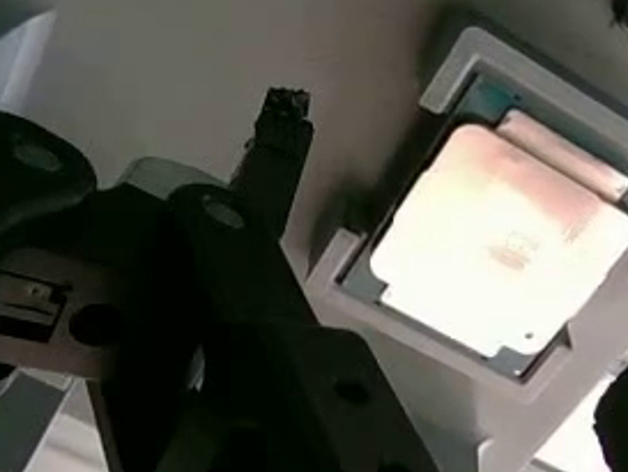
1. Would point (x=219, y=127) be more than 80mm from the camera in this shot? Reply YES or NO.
YES
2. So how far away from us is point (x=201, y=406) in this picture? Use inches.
3.8in
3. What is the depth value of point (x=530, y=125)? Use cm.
17.1cm
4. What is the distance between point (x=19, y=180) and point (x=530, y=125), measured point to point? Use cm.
10.2cm
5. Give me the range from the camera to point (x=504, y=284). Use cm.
18.5cm
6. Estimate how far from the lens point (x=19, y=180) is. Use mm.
101mm
